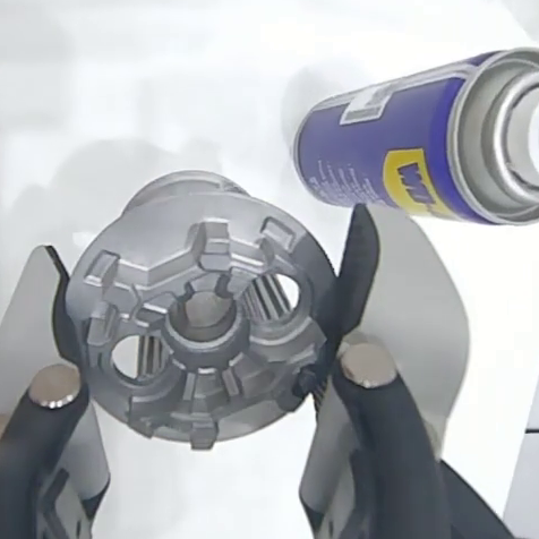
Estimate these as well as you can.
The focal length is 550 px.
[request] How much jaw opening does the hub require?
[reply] 2.1 inches
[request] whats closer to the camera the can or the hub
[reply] The hub
